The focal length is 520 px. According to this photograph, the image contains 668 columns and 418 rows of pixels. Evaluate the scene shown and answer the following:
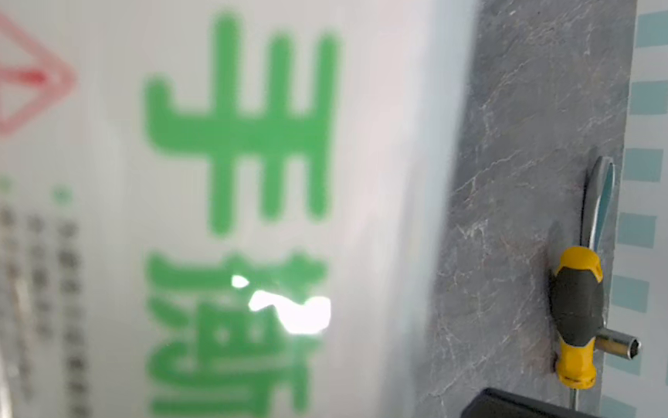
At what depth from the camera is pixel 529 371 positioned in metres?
0.46

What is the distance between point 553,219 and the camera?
45.9 cm

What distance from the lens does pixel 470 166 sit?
0.37 meters

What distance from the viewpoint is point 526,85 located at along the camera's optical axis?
41.1cm

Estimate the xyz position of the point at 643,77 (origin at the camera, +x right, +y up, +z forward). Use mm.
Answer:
(281, 119, 602)

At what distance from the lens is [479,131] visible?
0.37 meters

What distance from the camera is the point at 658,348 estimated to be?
0.60 m

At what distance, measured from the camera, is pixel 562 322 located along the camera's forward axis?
453 mm

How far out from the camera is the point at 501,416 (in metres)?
0.18

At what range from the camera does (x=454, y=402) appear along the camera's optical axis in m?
0.38
